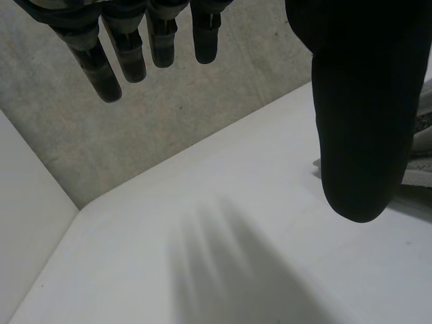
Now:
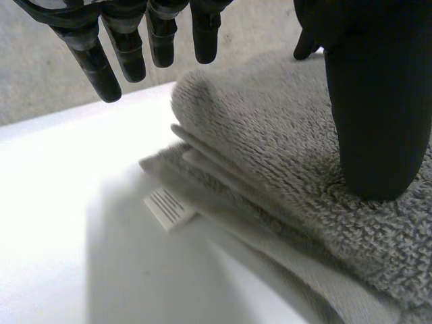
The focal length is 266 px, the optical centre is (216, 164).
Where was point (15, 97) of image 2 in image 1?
[161, 141]
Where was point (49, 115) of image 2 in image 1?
[186, 149]
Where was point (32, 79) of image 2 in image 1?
[171, 124]
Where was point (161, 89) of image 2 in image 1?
[271, 107]
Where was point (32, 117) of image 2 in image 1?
[174, 153]
